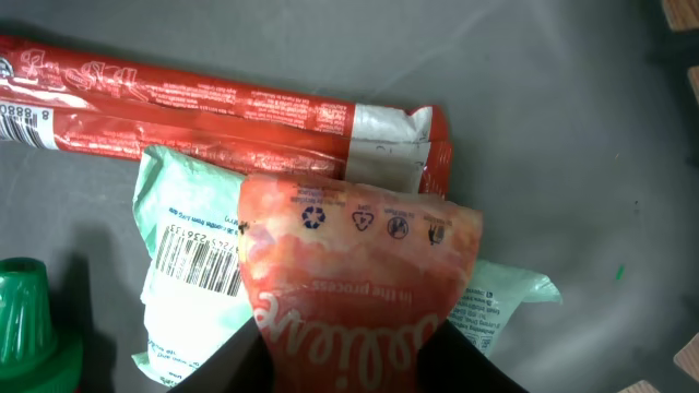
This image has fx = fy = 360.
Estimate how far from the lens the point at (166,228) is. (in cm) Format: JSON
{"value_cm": 9.5}

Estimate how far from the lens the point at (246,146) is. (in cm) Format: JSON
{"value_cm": 10.1}

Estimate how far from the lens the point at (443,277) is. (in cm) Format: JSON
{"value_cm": 7.3}

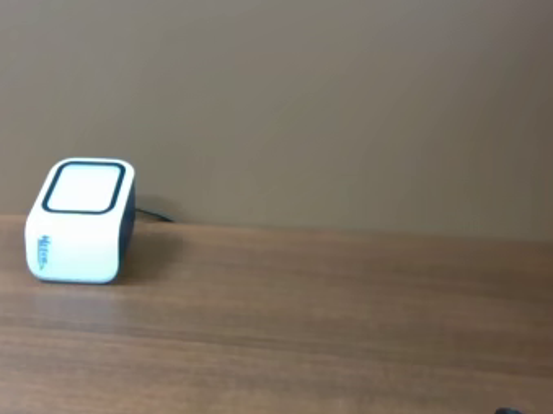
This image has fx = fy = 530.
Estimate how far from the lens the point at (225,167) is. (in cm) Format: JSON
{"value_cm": 60.6}

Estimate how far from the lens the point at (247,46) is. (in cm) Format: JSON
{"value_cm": 55.6}

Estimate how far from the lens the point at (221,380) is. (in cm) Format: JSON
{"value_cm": 37.5}

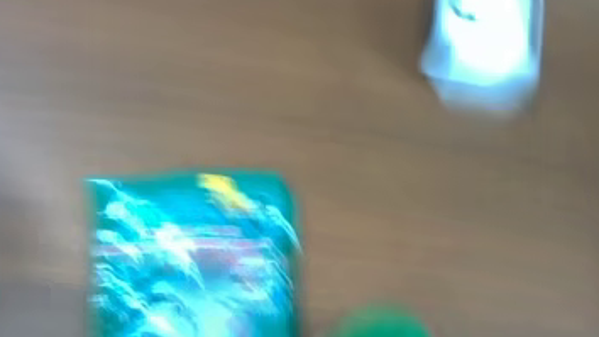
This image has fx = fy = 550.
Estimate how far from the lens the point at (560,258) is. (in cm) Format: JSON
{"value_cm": 47.5}

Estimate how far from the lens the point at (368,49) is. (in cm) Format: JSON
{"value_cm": 54.0}

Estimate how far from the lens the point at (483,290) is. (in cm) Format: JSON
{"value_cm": 44.6}

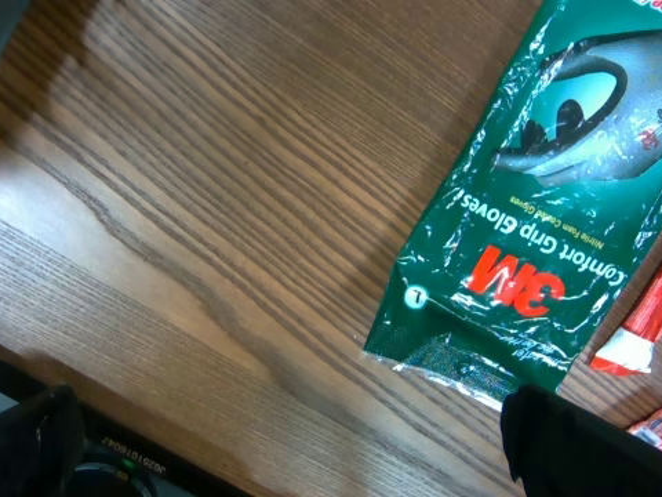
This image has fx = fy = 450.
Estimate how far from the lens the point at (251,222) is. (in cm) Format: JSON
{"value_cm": 26.2}

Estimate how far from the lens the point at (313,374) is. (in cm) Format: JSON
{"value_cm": 29.5}

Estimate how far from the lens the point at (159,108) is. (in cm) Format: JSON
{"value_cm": 23.9}

